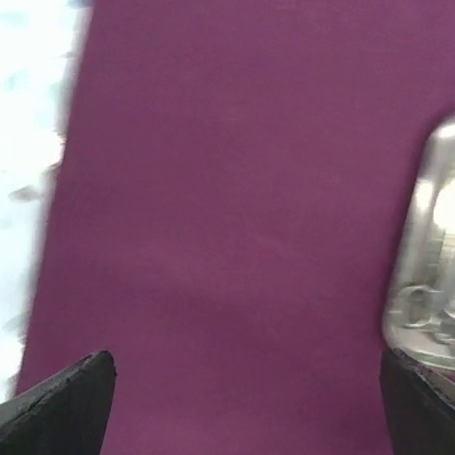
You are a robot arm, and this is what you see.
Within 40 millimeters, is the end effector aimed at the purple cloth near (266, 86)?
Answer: Yes
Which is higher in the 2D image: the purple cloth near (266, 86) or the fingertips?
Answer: The purple cloth near (266, 86)
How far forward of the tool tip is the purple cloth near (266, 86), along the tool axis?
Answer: 19.4 centimeters
